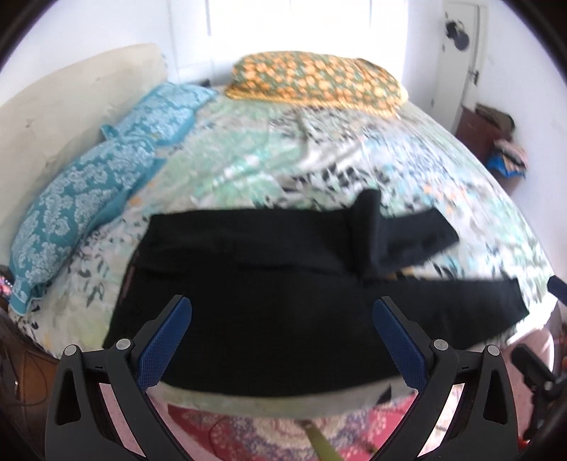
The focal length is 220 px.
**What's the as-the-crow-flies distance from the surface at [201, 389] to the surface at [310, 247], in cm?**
30.5 cm.

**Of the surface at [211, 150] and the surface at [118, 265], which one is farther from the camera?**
The surface at [211, 150].

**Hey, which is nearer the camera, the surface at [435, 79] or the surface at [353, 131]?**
The surface at [353, 131].

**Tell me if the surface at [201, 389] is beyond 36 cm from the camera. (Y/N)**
N.

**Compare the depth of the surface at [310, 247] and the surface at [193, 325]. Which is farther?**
The surface at [310, 247].

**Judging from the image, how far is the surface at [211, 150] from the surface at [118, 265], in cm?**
49.4 cm.

